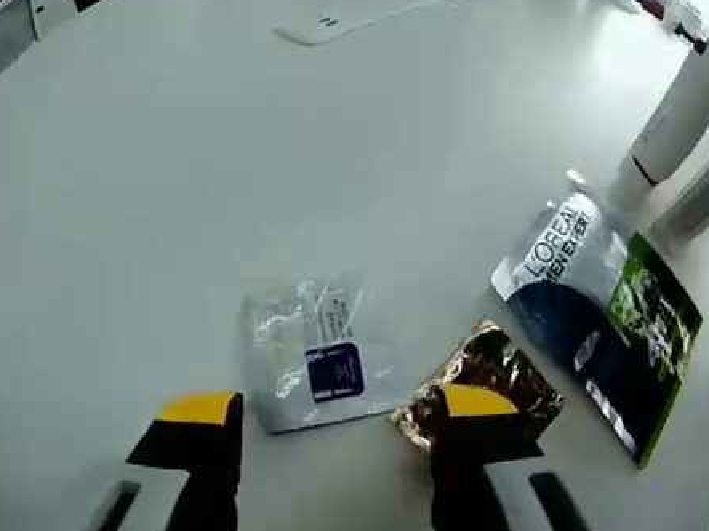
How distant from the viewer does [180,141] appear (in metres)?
0.188

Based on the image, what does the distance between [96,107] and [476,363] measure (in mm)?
340

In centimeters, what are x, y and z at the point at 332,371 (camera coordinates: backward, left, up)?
(-13.6, 0.9, -4.5)

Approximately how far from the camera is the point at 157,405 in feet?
0.411

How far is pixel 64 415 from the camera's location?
116 millimetres

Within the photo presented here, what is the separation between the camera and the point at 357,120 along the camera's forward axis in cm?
19.6

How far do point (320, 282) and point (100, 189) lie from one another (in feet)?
0.533

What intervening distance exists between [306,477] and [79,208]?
209 mm

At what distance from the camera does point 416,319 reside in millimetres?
147

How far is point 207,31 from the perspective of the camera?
256 millimetres

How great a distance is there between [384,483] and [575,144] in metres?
0.244

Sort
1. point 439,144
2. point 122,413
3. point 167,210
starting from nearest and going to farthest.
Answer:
point 122,413, point 167,210, point 439,144

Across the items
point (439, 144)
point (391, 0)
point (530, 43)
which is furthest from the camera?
point (391, 0)

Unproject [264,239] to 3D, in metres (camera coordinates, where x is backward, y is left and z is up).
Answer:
(-0.161, 0.044, 0.013)

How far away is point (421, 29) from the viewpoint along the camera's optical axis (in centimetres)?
25.4

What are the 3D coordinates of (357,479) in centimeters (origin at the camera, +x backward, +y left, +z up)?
(-11.9, -0.3, -8.8)

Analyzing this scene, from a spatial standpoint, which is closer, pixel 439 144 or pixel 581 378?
pixel 581 378

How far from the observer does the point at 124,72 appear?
231 mm

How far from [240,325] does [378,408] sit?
7.0 centimetres

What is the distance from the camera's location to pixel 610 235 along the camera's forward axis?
169 mm

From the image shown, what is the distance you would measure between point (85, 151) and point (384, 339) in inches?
9.91

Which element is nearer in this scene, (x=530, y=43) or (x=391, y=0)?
(x=530, y=43)

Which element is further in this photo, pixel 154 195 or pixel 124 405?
pixel 154 195
